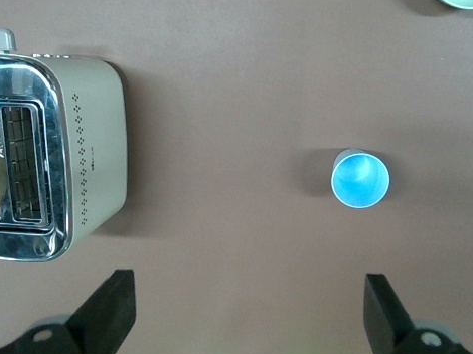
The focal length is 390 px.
Operator: How much approach distance remains between the fingertips and the blue cup seen at 359,175?
Robot: ~422 millimeters
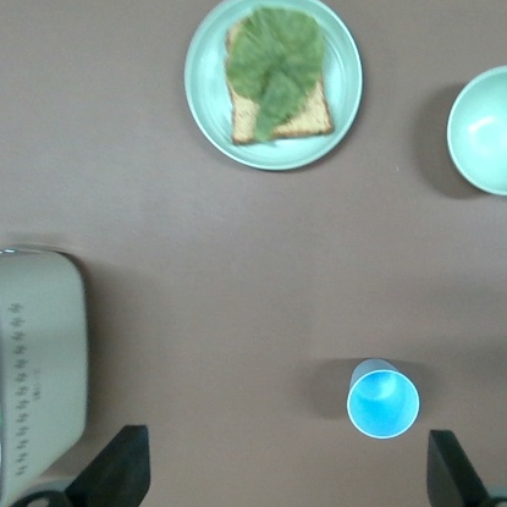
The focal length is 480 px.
Operator: How much approach distance remains between the fingertips and the blue cup seen at 381,396?
Robot: ~399 millimeters
